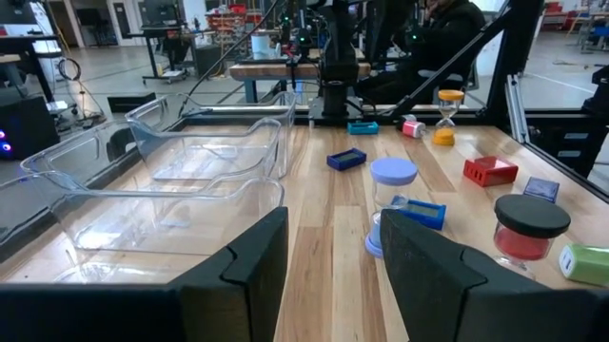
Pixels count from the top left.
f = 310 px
Suppose a person claims the green charger at (584, 259) is farther from the lens than the red charger at (491, 171). Is that person wrong or right?
=> wrong
Seen from the camera, would moving rightward make the gripper's sideways miss of the green charger at (584, 259) worse?
=> no
If I flick the red charger at (491, 171) sideways toward whichever left-or-right border of the image is closest, does it go right or left?
=> right
If a pan meant to centre the green charger at (584, 259) went the right way but far too far, which edge of the view would the green charger at (584, 259) drift toward, left or right?
=> left
